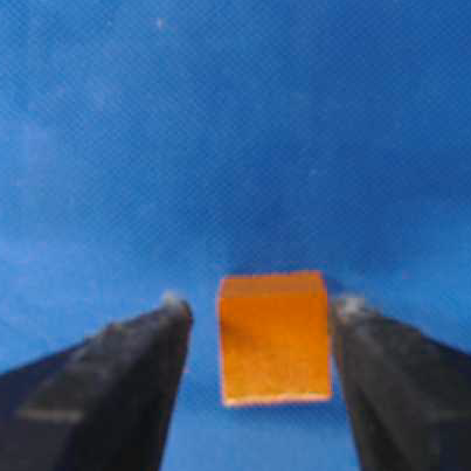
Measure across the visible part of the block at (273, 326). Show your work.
Actual span: about 3.3 cm
Edges: (271, 274), (278, 404)
Span in the image = sqrt((278 - 271)^2 + (404 - 274)^2) = 130 px
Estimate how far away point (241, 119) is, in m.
0.185
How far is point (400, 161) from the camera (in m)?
0.188
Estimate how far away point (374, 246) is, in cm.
19.2
